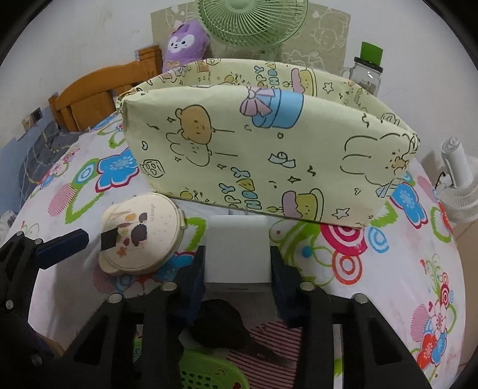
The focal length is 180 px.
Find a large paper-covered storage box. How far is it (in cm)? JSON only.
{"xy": [269, 144], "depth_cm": 9.1}
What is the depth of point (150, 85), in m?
0.110
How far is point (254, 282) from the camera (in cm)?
9.3
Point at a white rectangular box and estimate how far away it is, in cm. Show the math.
Location: (237, 248)
Endpoints: (206, 249), (269, 249)
Size in pixels = 269 − 206 = 63 px
Real size ≈ 3.7 cm
Distance = focal length × real size ÷ size in pixels = 180 × 3.7 ÷ 63 = 10.6 cm
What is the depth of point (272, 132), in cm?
8.5
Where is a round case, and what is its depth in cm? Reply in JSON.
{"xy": [140, 236], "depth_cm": 12.6}
